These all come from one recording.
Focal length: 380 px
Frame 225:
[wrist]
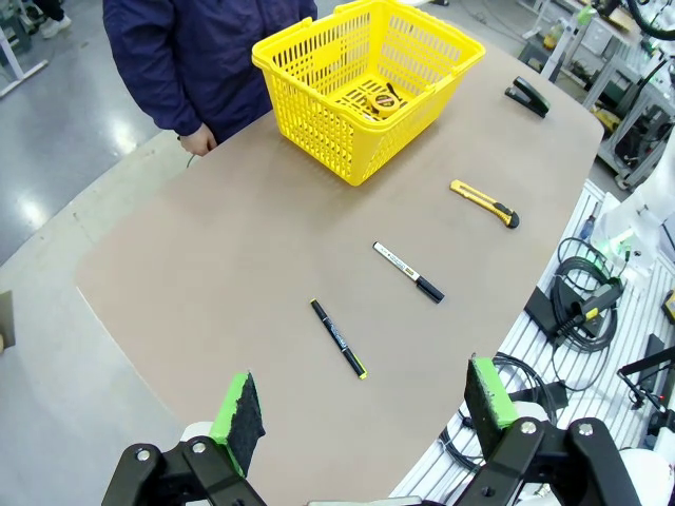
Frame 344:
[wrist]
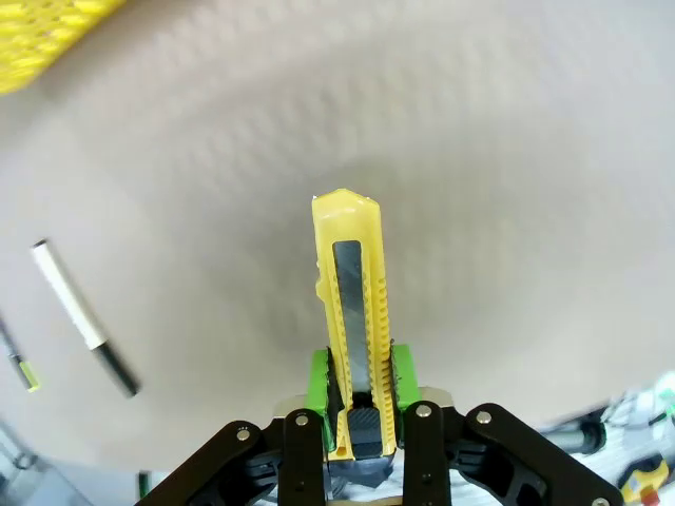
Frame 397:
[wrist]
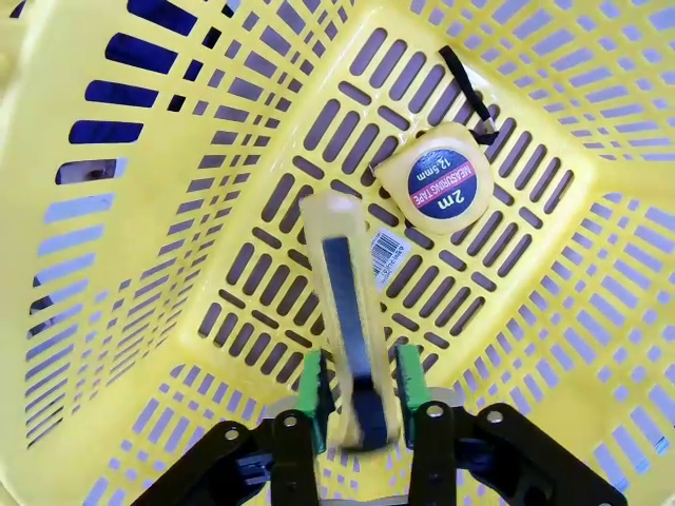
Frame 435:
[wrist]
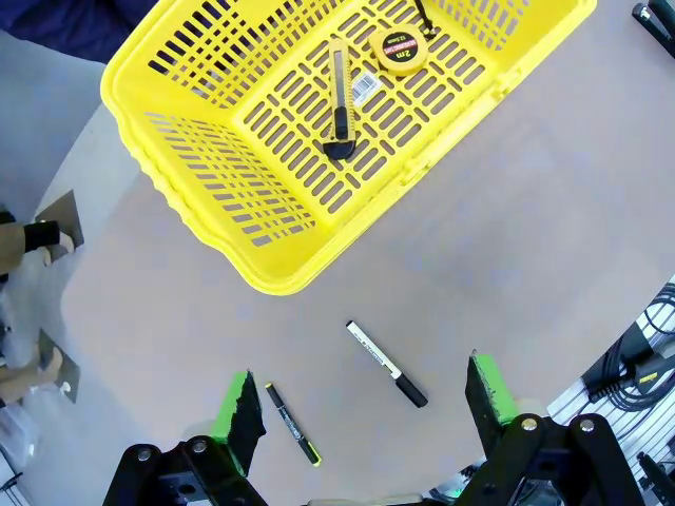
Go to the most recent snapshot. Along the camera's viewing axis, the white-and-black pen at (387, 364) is 43 cm out.
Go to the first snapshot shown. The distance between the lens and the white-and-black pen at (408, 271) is 58 cm.
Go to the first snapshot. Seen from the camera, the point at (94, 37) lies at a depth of 229 cm.
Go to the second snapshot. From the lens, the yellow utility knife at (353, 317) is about 13 cm away.
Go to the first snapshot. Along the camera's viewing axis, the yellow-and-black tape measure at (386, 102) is 72 cm out.
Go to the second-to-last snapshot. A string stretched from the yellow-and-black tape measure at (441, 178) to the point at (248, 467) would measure 17 cm.
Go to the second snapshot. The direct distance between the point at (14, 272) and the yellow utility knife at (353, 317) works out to 29 cm.
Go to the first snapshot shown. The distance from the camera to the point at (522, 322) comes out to 73 cm.
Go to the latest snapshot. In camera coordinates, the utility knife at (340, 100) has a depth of 40 cm.
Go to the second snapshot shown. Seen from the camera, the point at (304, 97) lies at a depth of 16 cm.
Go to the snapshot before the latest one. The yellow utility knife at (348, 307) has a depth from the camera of 13 cm.
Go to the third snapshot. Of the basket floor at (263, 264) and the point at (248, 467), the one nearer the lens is the point at (248, 467).
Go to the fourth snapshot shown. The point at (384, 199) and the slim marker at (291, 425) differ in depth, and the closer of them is the point at (384, 199).
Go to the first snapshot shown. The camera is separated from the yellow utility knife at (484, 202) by 66 cm.
